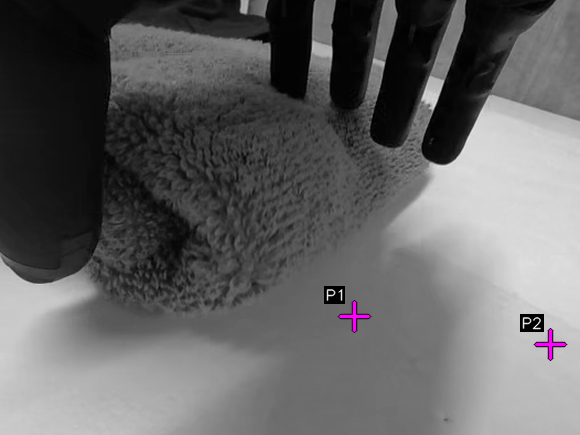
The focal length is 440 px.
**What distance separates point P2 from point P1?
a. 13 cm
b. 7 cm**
b

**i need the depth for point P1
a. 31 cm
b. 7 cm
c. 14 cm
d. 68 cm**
c

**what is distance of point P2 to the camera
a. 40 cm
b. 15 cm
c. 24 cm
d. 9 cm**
b

